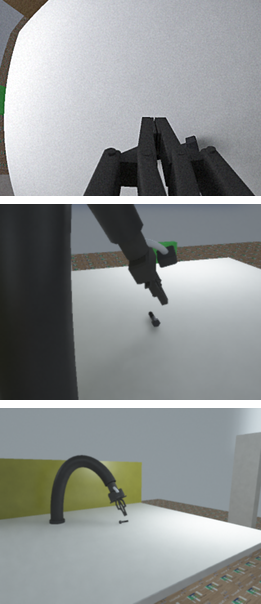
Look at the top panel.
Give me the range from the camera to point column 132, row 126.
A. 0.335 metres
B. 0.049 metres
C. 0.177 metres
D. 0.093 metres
C. 0.177 metres
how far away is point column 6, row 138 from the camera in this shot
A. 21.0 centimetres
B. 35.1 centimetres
B. 35.1 centimetres
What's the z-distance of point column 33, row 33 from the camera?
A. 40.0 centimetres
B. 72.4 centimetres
A. 40.0 centimetres
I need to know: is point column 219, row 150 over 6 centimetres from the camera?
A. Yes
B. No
A. Yes
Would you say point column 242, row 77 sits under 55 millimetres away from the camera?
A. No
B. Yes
A. No
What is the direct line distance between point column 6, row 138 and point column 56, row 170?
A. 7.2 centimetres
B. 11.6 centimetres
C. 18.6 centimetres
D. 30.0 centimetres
D. 30.0 centimetres
